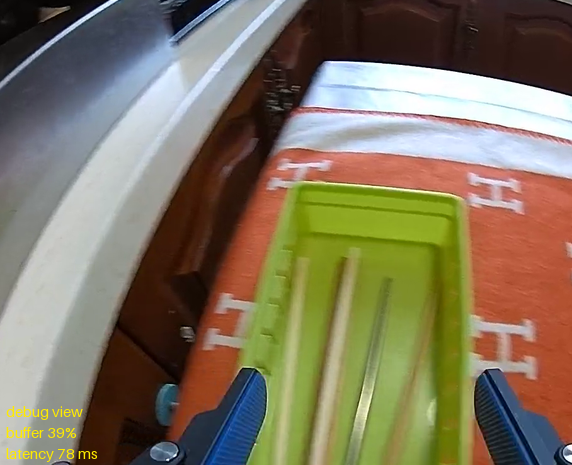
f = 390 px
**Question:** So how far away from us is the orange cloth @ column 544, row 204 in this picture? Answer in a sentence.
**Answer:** In camera coordinates, the orange cloth @ column 544, row 204 has a depth of 28.7 centimeters.

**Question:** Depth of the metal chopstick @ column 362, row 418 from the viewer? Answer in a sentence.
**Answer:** Looking through the camera, the metal chopstick @ column 362, row 418 is about 20.1 centimeters away.

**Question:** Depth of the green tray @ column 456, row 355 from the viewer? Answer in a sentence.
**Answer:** Along the camera's viewing axis, the green tray @ column 456, row 355 is 18.4 centimeters out.

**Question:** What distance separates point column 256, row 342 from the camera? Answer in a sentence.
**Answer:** Seen from the camera, point column 256, row 342 lies at a depth of 20.3 centimeters.

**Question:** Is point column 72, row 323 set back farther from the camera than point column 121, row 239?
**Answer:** no

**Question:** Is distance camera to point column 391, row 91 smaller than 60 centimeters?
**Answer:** yes

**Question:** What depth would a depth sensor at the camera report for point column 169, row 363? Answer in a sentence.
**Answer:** The z-distance from the camera to point column 169, row 363 is 30.2 centimeters.

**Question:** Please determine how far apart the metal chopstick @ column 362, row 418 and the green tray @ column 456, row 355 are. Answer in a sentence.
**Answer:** The real-world distance between the metal chopstick @ column 362, row 418 and the green tray @ column 456, row 355 is approximately 6.6 centimeters.

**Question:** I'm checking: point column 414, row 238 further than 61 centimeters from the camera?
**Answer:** no

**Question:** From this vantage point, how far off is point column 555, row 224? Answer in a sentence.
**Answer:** In camera coordinates, point column 555, row 224 has a depth of 27.1 centimeters.

